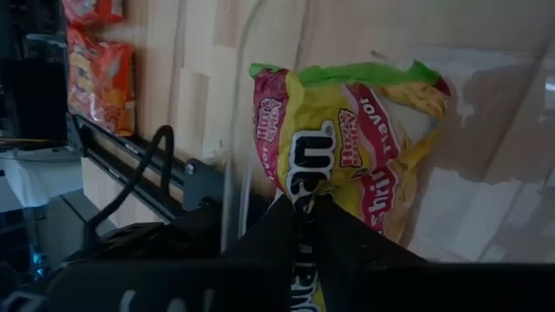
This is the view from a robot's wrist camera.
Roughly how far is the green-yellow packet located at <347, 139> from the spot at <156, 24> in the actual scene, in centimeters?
29.6 cm.
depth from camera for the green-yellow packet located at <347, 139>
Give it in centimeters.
9.3 cm.
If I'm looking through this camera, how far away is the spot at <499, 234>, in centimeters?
14.9 cm.
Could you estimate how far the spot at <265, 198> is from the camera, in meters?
0.236 m.
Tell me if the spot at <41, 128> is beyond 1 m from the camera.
Yes.
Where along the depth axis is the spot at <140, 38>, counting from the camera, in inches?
12.8 in.
